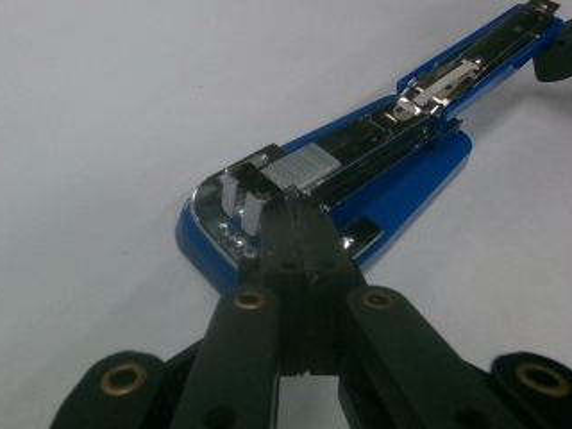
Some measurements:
What depth would a depth sensor at the camera report for pixel (372, 283)? Round it.

about 5 in

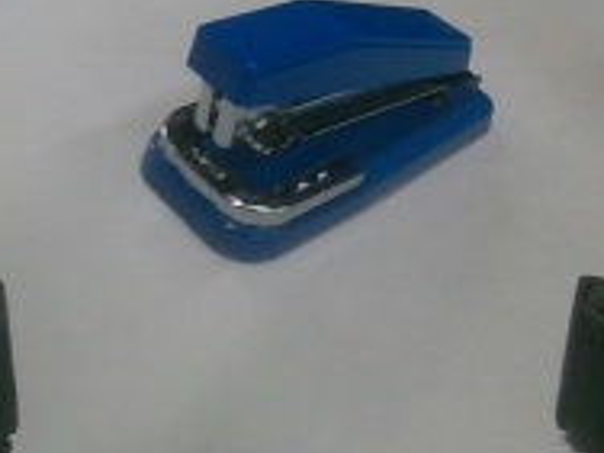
What depth would a depth sensor at the camera report for pixel (579, 110)? Round it.

about 12 in

